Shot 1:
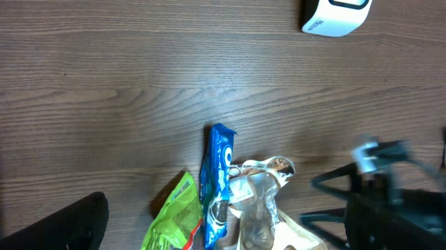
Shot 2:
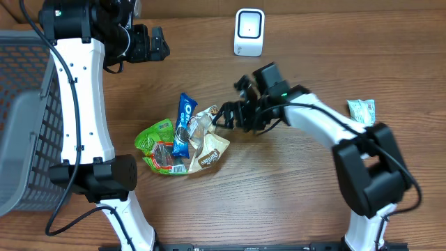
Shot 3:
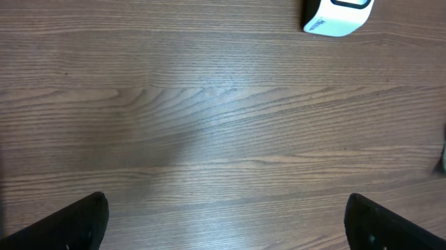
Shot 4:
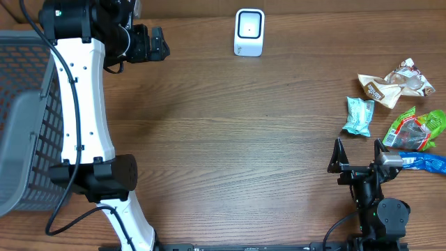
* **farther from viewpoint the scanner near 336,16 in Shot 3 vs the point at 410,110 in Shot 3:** The point at 410,110 in Shot 3.
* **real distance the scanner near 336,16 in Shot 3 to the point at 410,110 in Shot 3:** 277 mm.
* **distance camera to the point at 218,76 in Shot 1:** 376 mm.
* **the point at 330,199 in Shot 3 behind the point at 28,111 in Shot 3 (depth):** 116 mm.
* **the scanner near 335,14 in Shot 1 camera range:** 348 mm.
